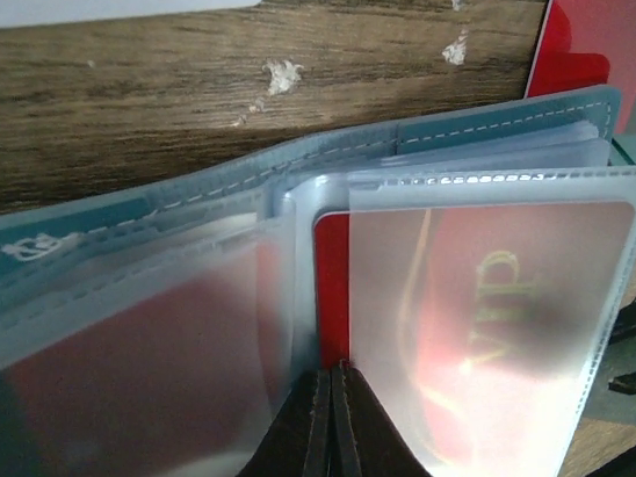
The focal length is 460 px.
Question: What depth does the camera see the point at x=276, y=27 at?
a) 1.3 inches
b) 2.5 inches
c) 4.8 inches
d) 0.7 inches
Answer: b

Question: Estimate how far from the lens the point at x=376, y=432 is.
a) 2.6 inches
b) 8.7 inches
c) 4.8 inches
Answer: a

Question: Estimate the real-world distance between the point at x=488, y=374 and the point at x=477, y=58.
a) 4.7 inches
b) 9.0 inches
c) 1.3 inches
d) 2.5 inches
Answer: d

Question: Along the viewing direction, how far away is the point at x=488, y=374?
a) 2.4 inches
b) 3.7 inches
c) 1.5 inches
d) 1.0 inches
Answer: b

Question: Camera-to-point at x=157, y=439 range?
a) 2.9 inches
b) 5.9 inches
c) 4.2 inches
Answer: a

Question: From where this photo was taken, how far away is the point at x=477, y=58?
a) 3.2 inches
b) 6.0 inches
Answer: a

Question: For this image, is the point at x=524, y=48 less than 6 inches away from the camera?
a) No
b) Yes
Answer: b

